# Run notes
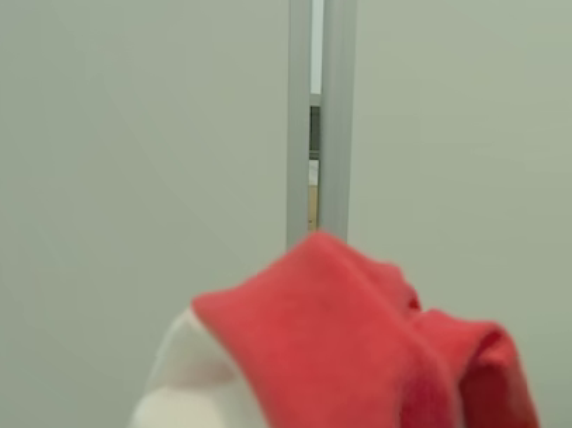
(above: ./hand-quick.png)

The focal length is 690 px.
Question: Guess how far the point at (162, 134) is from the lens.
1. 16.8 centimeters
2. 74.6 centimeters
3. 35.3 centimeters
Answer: 2.

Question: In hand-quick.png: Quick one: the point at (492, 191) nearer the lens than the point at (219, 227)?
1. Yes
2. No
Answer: 2.

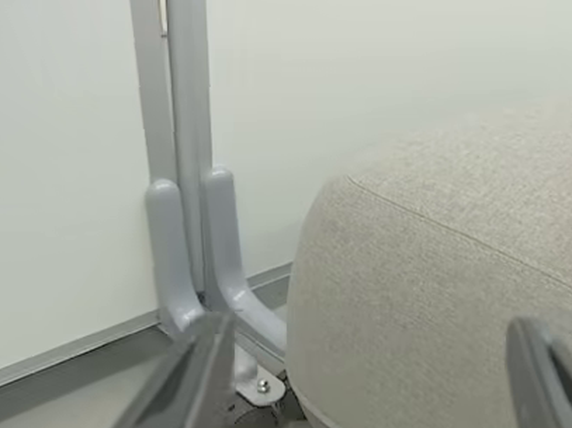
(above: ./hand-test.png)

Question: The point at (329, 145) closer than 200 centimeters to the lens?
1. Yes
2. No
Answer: 1.

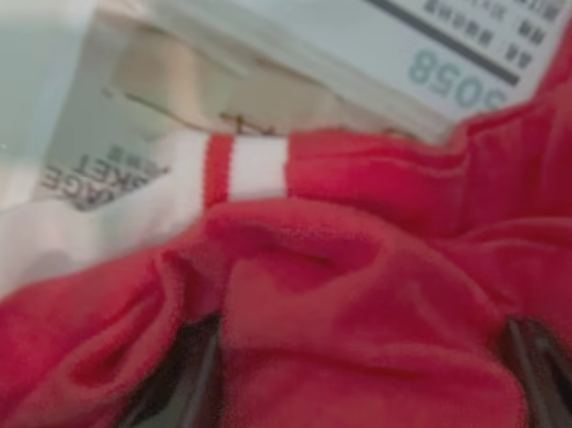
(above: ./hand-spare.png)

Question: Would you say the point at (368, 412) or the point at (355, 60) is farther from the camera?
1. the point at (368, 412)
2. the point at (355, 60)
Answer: 2.

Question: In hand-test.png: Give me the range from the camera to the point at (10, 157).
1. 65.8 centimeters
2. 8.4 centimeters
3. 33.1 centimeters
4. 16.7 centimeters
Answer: 1.

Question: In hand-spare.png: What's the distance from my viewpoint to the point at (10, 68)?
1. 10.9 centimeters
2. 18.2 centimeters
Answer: 1.

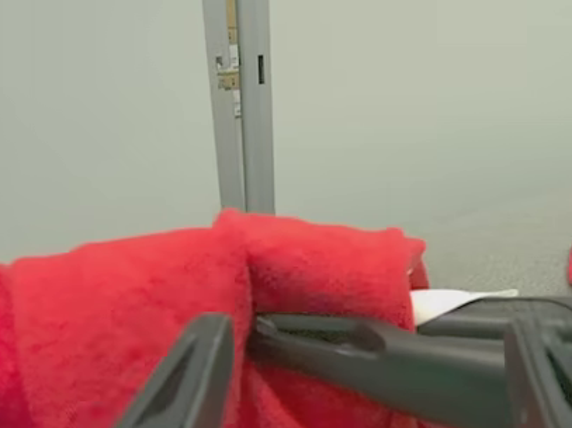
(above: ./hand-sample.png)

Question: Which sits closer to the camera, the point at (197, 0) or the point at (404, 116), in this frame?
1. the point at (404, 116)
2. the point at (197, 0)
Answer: 2.

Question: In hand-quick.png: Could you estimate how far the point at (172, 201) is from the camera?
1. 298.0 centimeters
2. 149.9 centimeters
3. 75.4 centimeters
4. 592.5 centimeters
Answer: 3.

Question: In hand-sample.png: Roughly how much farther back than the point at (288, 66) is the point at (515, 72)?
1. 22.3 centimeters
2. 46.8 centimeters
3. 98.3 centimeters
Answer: 1.

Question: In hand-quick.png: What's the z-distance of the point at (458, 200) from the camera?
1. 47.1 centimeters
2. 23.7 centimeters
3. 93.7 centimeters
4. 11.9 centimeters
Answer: 3.

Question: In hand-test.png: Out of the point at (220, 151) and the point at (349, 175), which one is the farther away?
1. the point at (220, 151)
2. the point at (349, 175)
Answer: 1.

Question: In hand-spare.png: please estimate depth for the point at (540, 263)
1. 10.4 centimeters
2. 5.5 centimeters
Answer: 1.

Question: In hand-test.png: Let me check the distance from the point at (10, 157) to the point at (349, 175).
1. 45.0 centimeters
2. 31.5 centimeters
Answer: 2.

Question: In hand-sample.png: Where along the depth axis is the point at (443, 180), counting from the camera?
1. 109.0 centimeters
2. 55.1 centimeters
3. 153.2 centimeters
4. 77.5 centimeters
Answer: 1.

